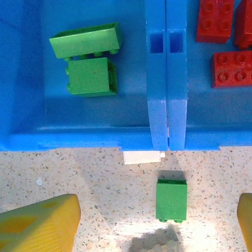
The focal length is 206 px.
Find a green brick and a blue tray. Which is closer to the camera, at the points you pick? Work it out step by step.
Green brick: pixel (171, 199), depth ≈ 21.0 cm
Blue tray: pixel (91, 139), depth ≈ 17.3 cm
Compare the depths: 17.3 < 21.0
Closer to the camera: blue tray
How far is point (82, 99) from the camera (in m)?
0.225
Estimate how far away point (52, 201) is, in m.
0.081
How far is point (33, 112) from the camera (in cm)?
21.0
